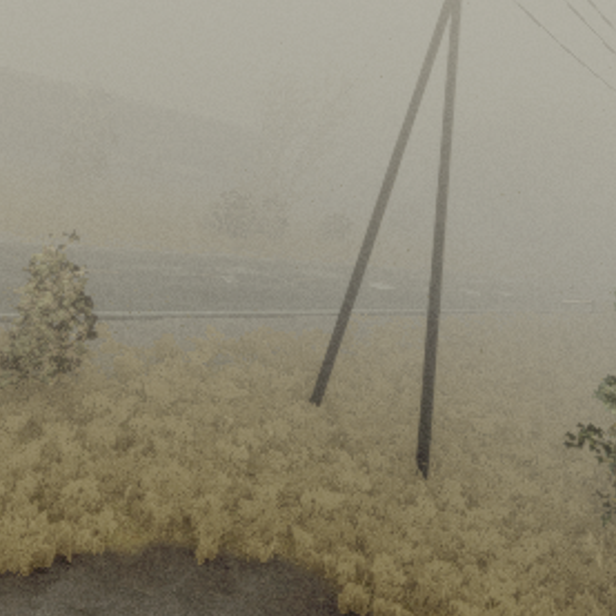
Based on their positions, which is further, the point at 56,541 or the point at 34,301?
the point at 34,301

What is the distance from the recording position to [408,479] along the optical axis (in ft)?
50.4

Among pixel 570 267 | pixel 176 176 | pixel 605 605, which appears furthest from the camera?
pixel 570 267

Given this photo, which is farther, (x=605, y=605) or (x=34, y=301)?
(x=34, y=301)

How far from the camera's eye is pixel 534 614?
11.9 metres

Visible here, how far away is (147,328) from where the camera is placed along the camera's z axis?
2080 centimetres

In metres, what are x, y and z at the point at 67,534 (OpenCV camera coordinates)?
(-3.47, 3.23, 10.86)

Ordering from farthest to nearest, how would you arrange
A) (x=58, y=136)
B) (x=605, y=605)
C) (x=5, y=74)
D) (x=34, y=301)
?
(x=58, y=136)
(x=5, y=74)
(x=34, y=301)
(x=605, y=605)

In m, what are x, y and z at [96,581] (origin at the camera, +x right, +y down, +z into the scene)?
(-2.96, 3.80, 10.60)

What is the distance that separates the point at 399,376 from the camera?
21.5 meters

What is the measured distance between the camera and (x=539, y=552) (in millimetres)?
13812

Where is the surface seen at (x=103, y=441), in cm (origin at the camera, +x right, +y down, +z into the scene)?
(-374, 238, 1353)

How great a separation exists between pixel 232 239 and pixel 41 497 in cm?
2683

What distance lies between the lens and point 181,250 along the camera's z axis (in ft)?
105

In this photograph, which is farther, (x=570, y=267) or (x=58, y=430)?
(x=570, y=267)

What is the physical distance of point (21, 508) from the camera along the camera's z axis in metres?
11.1

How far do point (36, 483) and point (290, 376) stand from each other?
25.3 ft

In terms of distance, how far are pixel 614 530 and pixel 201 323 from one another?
1274 centimetres

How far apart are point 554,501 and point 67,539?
10.4m
